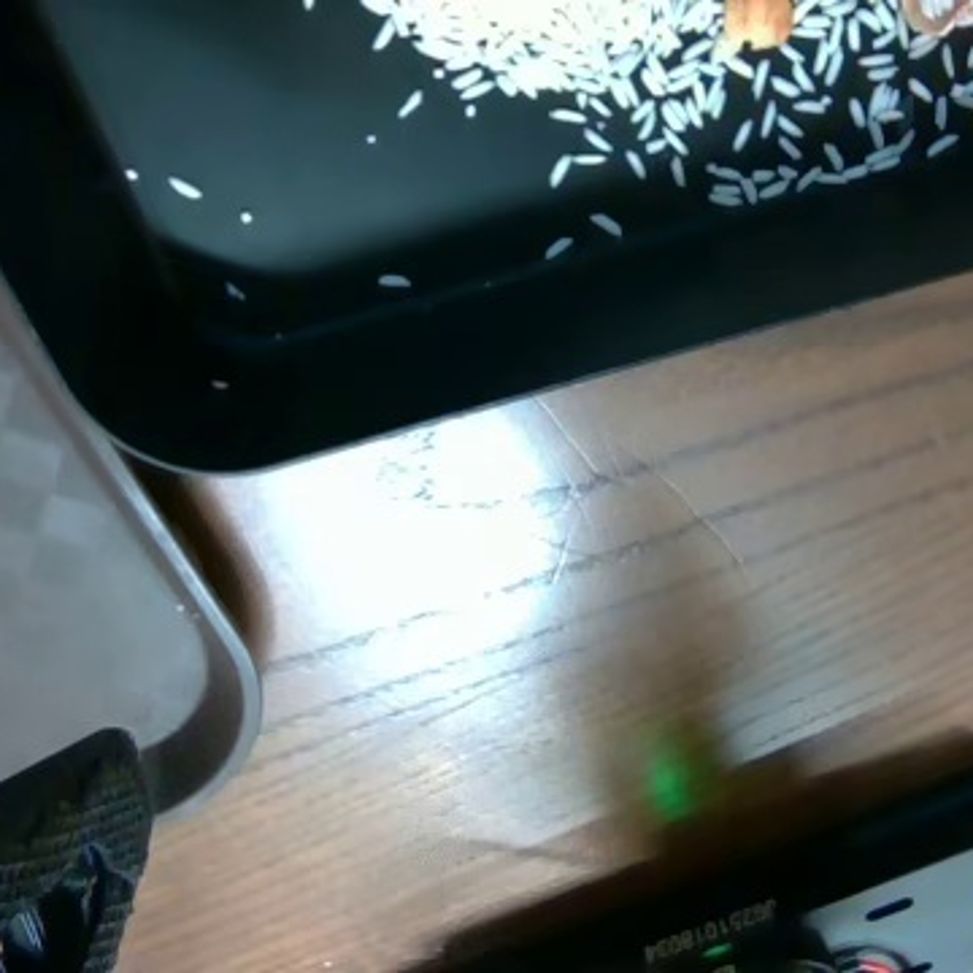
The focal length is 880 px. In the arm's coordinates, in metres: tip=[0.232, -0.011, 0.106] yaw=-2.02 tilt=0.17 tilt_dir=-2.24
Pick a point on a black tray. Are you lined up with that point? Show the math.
Black tray: pixel (241, 355)
Going straight down, the gripper lands at: (478, 399)
Gap right in the picture ≈ -0.049 m
Gap up in the picture ≈ 0.015 m
Picture right, in the arm's axes = (cos(yaw), sin(yaw)) = (cos(-2.02), sin(-2.02)) = (-0.434, -0.901)
Picture up, in the arm's axes = (-sin(yaw), cos(yaw)) = (0.901, -0.434)
Move = gap right * picture right + gap up * picture up = -0.049 * (-0.434, -0.901) + 0.015 * (0.901, -0.434) = (0.035, 0.038) m
Goal = tip + move = (0.232, -0.011) + (0.035, 0.038) = (0.267, 0.027) m
Distance to move = sqrt(0.035^2 + 0.038^2) = 0.052 m
Lined up (within 0.02 m)? 0.052 >= 0.02, so no
